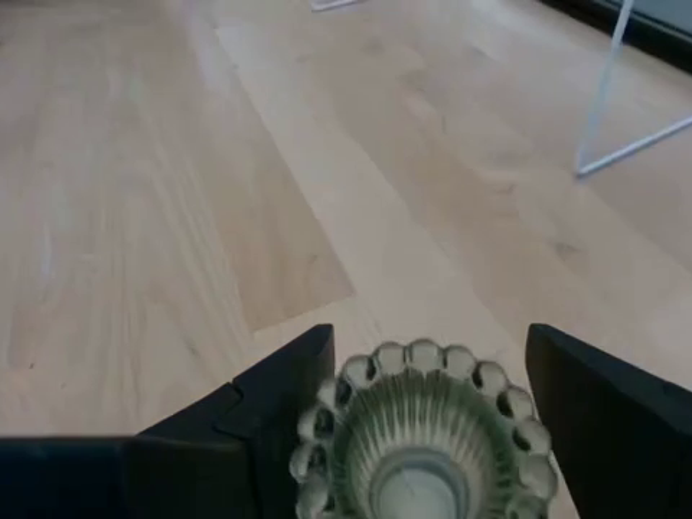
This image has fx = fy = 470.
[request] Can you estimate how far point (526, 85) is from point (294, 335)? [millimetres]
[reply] Around 260 millimetres, point to point.
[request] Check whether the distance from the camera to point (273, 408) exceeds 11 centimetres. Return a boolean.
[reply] false
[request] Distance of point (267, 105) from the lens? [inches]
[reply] 13.1 inches.
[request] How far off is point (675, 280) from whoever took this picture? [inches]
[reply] Depth: 7.8 inches.
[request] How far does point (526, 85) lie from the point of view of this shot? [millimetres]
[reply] Approximately 331 millimetres.
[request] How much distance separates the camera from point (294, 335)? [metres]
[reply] Its depth is about 0.195 metres.
